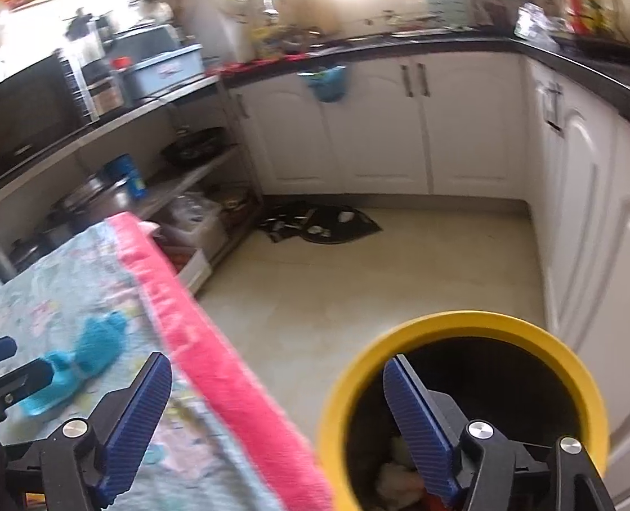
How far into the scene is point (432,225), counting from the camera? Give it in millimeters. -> Roughly 1397 millimeters.
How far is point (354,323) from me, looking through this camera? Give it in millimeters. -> Somewhere near 1070 millimeters.
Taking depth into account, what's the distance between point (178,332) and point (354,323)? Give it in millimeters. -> Somewhere around 777 millimeters.
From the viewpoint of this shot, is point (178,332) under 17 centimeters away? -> No.
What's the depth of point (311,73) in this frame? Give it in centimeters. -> 116.0 centimeters.
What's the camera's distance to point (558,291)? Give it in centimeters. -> Roughly 68.8 centimeters from the viewpoint.
